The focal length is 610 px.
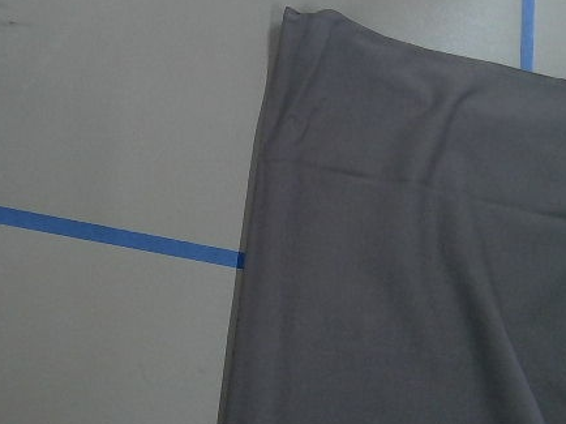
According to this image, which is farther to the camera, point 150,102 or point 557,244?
point 557,244

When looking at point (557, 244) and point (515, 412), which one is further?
point (557, 244)

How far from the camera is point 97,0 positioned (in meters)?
0.384

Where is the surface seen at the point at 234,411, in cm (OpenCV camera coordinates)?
(-2.8, 11.4, 34.9)

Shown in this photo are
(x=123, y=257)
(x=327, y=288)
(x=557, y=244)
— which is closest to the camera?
(x=123, y=257)

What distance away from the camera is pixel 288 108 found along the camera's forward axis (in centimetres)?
39.7

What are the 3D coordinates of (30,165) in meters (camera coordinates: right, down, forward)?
(-0.150, -0.028, 0.352)

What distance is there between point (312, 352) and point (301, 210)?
0.087 m

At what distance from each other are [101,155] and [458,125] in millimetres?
240

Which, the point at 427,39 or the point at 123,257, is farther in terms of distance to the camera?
the point at 427,39

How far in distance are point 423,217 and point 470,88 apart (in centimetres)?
10.4

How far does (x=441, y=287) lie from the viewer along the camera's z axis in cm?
39.5

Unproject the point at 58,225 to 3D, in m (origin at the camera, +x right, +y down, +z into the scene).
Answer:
(-0.132, 0.008, 0.348)

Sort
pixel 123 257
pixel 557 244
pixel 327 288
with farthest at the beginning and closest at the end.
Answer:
pixel 557 244 → pixel 327 288 → pixel 123 257

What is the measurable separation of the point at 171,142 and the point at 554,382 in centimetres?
28.5

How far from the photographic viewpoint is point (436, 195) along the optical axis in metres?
0.409

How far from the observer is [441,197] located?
409 mm

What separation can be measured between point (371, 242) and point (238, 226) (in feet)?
0.281

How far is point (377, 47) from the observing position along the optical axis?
0.424 meters

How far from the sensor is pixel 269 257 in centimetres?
37.2

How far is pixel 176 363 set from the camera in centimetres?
34.7

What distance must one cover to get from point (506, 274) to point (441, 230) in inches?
2.03

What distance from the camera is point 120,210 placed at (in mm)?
358
